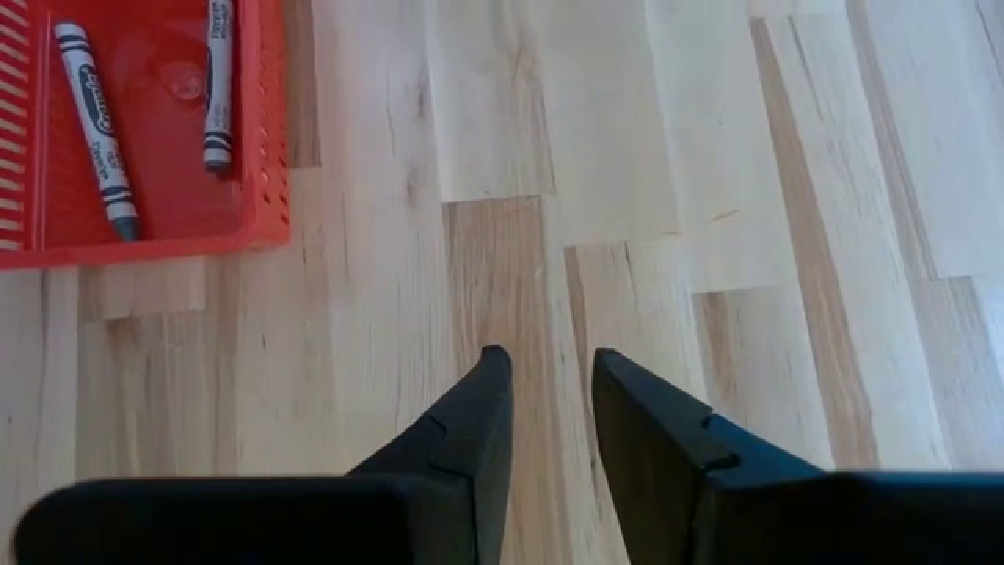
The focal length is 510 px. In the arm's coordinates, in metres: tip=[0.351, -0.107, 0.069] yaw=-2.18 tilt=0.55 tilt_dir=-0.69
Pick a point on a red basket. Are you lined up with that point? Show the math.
Red basket: at (207, 212)
Spot straight below the gripper: (532, 374)
Offset right in the image ≈ -0.119 m
Offset up in the image ≈ 0.057 m
Image right, in the arm's axes = (cos(yaw), sin(yaw)) = (cos(-2.18), sin(-2.18)) = (-0.572, -0.820)
Image up, in the arm's axes = (-sin(yaw), cos(yaw)) = (0.820, -0.572)
Move = offset right × image right + offset up × image up = -0.119 × (-0.572, -0.820) + 0.057 × (0.820, -0.572) = (0.115, 0.065) m
Goal = tip + move = (0.351, -0.107) + (0.115, 0.065) = (0.466, -0.042) m
Length of the move = √(0.115² + 0.065²) = 0.132 m
Lined up (within 0.02 m)? 0.132 ≥ 0.02, so no
